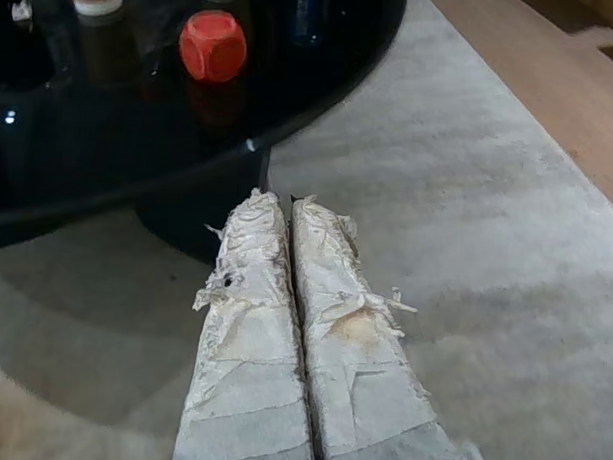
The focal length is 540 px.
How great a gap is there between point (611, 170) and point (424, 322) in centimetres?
57.2

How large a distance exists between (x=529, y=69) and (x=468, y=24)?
0.818ft

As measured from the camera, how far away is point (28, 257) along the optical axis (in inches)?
36.06

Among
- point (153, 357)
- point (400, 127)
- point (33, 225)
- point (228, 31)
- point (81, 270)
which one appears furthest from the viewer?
point (400, 127)

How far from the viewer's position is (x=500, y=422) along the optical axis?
75.0cm

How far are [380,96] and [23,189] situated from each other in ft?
3.260

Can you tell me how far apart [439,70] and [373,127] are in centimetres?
28.6

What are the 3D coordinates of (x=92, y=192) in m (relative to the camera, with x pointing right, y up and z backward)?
(-0.173, 0.030, -0.422)

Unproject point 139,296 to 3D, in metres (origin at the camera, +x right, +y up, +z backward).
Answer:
(-0.276, -0.110, -0.868)

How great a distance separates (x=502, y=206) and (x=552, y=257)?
0.133 meters

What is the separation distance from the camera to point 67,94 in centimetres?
52.4

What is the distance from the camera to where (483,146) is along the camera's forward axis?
3.863 ft

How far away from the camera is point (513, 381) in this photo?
794 millimetres

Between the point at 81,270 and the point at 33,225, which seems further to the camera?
the point at 81,270

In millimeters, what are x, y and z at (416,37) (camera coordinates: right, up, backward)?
(279, 499, -1478)

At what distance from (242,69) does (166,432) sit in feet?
1.579

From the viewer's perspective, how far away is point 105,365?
2.542 feet

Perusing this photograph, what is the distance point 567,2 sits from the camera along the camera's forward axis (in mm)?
1632

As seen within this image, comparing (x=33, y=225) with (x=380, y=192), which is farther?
(x=380, y=192)

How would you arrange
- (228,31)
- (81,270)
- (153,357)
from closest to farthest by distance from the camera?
(228,31)
(153,357)
(81,270)

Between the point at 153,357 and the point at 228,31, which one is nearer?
the point at 228,31

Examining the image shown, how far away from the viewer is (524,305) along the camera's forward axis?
2.924 ft

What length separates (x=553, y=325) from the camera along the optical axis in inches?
34.15
